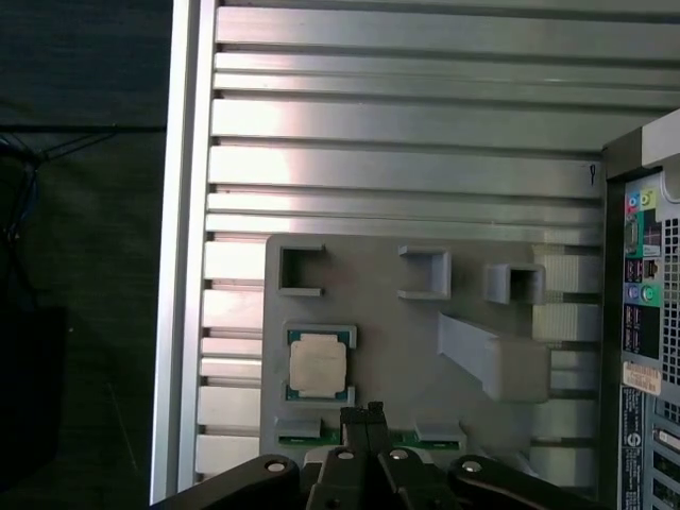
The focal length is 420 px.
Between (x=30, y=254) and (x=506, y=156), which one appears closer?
(x=506, y=156)

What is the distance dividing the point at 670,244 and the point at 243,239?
31.2 cm

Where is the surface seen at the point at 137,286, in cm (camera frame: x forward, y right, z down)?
(120.9, -57.7, 7.8)

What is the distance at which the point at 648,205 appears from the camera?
1.000ft

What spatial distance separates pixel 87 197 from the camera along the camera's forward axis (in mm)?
1225

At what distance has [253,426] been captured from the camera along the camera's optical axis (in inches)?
13.57

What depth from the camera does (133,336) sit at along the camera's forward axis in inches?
47.28

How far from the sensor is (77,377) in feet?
3.917

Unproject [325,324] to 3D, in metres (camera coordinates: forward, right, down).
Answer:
(0.339, -0.010, 0.052)

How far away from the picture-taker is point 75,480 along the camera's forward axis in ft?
3.901

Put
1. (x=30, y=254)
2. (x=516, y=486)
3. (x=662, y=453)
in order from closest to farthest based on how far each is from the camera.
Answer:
1. (x=516, y=486)
2. (x=662, y=453)
3. (x=30, y=254)

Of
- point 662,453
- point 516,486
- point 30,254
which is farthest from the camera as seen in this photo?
point 30,254

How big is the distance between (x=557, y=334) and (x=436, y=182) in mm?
160

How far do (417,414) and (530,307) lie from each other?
12.6 cm

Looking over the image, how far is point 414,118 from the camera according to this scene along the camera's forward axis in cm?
35.2

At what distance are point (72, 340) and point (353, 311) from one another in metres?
1.172

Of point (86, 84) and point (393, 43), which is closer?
point (393, 43)

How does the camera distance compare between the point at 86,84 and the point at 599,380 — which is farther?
the point at 86,84

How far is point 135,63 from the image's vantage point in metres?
1.252

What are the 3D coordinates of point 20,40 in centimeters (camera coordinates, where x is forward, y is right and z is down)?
(126.1, -95.8, -66.0)

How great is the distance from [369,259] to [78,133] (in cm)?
103.8

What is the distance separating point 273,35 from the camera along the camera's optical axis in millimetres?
355

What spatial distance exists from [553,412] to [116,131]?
1219 millimetres
